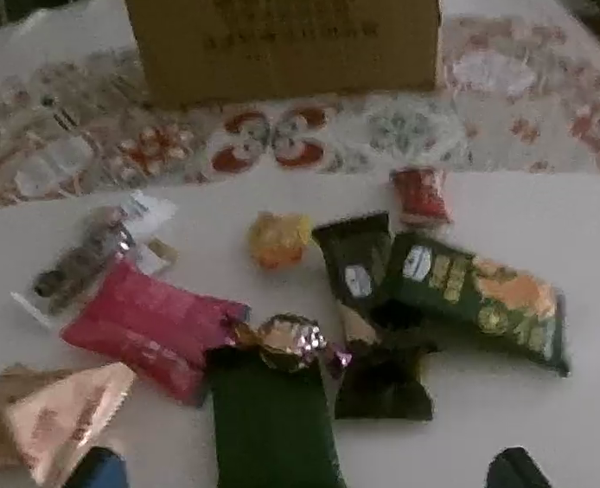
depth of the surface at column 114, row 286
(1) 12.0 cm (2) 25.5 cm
(2)
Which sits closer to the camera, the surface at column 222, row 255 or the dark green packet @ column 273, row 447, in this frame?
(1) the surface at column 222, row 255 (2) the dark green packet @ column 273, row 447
(2)
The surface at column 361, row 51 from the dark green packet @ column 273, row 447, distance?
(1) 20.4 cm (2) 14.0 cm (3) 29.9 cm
(3)
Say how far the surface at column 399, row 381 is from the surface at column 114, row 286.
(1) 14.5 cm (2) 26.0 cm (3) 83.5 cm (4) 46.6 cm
(1)
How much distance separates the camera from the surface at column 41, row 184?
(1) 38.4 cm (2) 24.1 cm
(1)
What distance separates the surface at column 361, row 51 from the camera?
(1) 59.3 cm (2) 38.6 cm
(2)
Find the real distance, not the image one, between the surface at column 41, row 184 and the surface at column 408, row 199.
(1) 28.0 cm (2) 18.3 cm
(1)
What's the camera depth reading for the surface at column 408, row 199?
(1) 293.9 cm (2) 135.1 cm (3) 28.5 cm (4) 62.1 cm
(3)
